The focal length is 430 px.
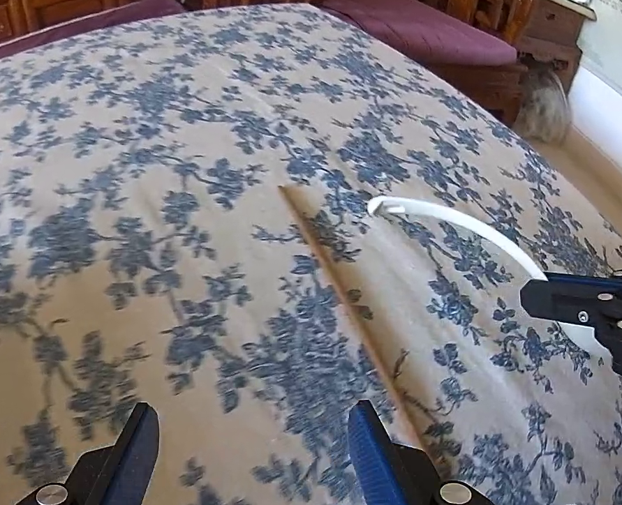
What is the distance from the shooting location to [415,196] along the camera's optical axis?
0.301 metres

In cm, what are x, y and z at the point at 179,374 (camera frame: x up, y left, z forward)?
(-5.7, 6.1, 18.8)

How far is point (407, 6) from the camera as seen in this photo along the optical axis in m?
1.108

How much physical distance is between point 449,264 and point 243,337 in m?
0.136

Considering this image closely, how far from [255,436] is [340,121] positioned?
276 mm

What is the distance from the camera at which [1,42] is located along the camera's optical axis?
0.842 metres

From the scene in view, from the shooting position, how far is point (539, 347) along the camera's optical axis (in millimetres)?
225

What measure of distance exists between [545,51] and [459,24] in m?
0.463

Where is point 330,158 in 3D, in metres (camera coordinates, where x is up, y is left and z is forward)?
(0.071, -0.016, 0.319)

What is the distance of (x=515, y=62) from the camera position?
1.012 m

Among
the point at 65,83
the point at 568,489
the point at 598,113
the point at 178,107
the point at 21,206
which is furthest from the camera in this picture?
the point at 598,113

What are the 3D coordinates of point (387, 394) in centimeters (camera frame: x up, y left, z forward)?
(-6.6, -3.7, 19.5)

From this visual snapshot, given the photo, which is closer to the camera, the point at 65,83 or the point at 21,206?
the point at 21,206

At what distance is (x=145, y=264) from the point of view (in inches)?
9.10

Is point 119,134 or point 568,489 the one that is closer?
point 568,489

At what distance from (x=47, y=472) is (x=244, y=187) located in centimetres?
21.1

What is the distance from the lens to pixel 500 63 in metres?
0.983

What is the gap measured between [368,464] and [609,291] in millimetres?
140

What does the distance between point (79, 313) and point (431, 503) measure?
0.647 feet

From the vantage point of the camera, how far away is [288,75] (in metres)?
0.421

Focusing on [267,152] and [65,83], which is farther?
[65,83]

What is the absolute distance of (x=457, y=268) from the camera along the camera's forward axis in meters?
0.259

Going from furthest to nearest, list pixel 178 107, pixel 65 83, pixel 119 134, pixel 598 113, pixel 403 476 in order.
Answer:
pixel 598 113 → pixel 65 83 → pixel 178 107 → pixel 119 134 → pixel 403 476
